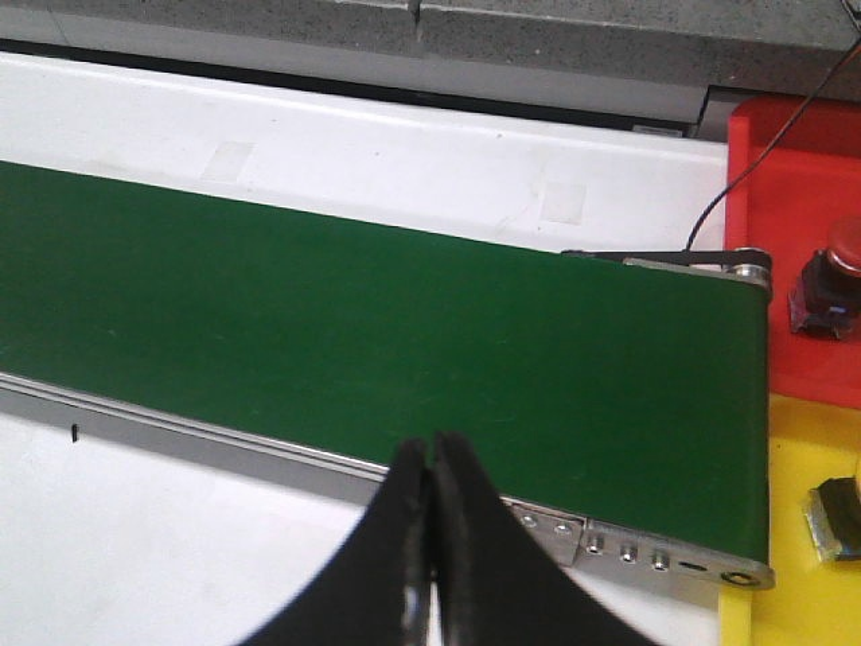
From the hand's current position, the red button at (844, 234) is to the right.
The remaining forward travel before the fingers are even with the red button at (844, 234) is 26 centimetres.
